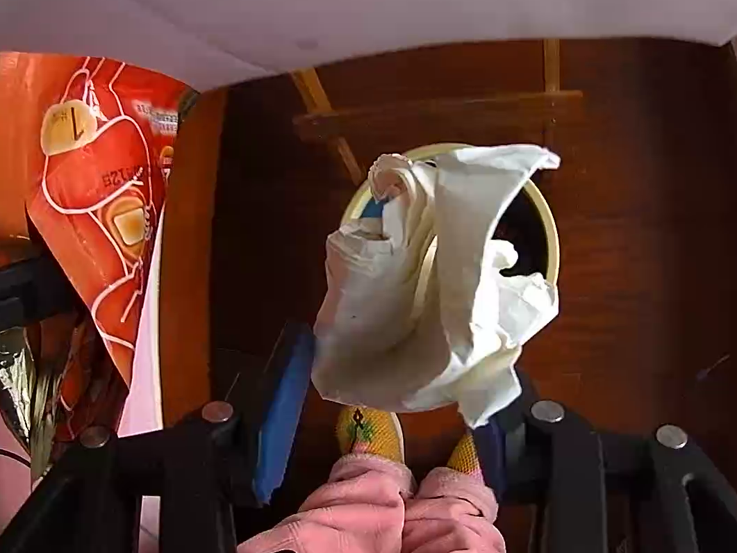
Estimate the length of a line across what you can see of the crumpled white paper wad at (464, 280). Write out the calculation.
Actual size ≈ 5.5 cm
Edges: (326, 260), (558, 295)
Size in the image = √((558 - 326)² + (295 - 260)²) = 235 px
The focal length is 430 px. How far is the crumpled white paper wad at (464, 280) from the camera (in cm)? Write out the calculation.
Distance = focal length × actual size / size in the image = 430 × 5.5 / 235 = 10.1 cm
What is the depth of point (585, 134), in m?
0.650
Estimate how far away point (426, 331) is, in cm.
9.4
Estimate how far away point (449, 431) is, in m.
0.661
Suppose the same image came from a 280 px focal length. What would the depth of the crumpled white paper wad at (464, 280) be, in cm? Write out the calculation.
Distance = focal length × actual size / size in the image = 280 × 5.5 / 235 = 6.6 cm
